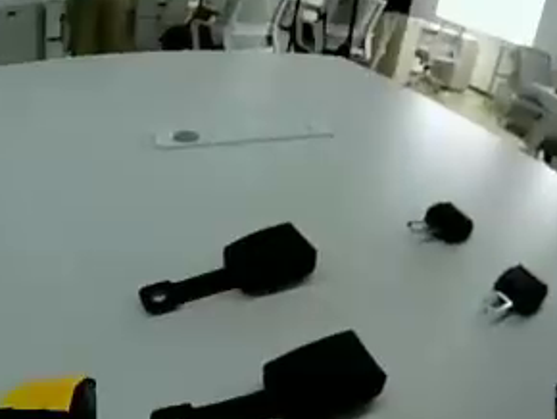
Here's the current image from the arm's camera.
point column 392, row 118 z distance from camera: 0.81 m
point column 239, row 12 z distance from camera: 2.45 m
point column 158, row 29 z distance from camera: 2.85 m
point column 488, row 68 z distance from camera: 4.26 m
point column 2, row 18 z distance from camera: 2.30 m
